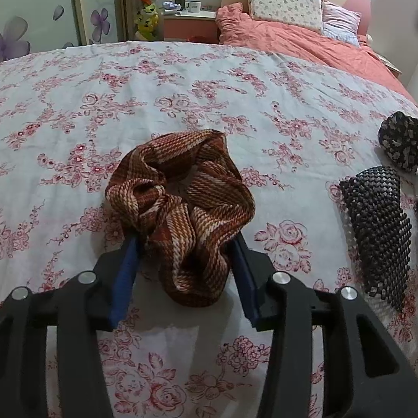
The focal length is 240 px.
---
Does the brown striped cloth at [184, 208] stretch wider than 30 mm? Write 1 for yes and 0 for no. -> 1
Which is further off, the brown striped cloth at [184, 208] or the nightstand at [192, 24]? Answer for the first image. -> nightstand
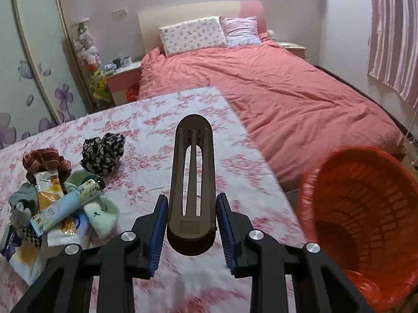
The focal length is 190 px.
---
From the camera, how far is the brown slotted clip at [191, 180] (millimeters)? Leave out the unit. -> 127
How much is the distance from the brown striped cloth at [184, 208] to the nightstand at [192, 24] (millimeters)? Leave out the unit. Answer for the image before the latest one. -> 1874
